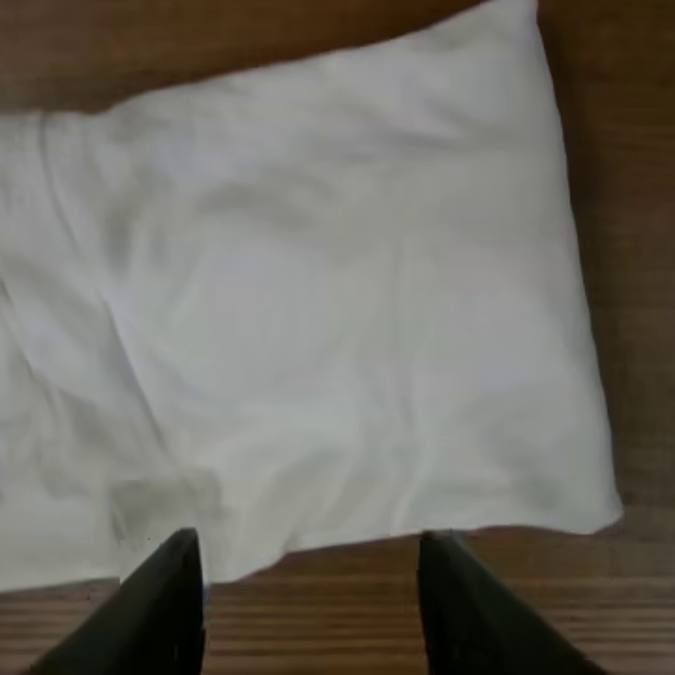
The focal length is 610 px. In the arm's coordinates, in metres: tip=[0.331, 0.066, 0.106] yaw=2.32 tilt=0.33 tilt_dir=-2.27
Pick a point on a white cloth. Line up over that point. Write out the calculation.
White cloth: at (231, 334)
Going straight down, the gripper lands at: (340, 400)
Gap right in the picture ≈ -0.038 m
Gap up in the picture ≈ 0.023 m
Picture right, in the arm's axes = (cos(yaw), sin(yaw)) = (cos(2.32), sin(2.32)) = (-0.681, 0.732)
Picture up, in the arm's axes = (-sin(yaw), cos(yaw)) = (-0.732, -0.681)
Move = gap right * picture right + gap up * picture up = -0.038 * (-0.681, 0.732) + 0.023 * (-0.732, -0.681) = (0.009, -0.043) m
New position = tip + move = (0.331, 0.066) + (0.009, -0.043) = (0.340, 0.023) m
Distance to move = sqrt(0.009^2 + (-0.043)^2) = 0.044 m
Lined up before the move (within 0.02 m)? 0.044 >= 0.02, so no
